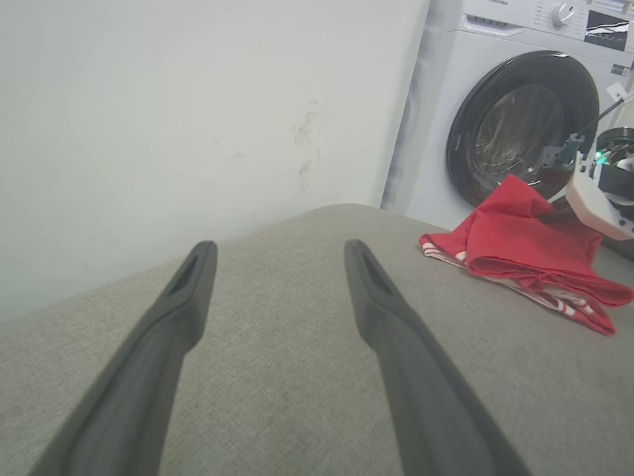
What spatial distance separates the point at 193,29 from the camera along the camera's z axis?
0.424 meters

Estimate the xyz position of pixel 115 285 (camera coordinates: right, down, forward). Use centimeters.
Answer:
(-19.0, 4.5, 29.3)

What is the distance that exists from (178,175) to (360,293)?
1.536 ft

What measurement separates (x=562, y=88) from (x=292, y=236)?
1.071 meters

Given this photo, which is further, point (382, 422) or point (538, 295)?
point (538, 295)

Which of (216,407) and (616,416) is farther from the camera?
(616,416)

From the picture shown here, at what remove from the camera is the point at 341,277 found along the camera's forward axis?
0.342 metres

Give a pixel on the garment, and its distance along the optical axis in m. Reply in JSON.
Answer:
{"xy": [524, 254], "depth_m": 0.372}

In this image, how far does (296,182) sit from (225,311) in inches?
19.86

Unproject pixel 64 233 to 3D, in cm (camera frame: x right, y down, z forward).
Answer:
(-31.4, -0.5, 37.4)

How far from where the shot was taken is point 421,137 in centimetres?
103.9

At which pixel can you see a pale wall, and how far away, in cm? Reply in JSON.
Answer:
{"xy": [102, 133], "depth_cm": 37.4}

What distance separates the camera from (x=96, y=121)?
1.192ft

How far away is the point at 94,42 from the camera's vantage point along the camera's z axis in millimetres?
334

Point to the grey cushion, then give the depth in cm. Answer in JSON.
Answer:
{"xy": [280, 396], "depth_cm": 20.2}

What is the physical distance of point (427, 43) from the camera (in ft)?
3.240

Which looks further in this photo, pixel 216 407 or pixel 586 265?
pixel 586 265

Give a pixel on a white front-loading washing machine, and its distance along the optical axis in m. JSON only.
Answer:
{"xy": [524, 119], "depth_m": 1.041}

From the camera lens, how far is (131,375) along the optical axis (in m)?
0.059

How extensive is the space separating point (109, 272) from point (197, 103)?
28.1 centimetres

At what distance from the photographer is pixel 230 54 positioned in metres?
0.485
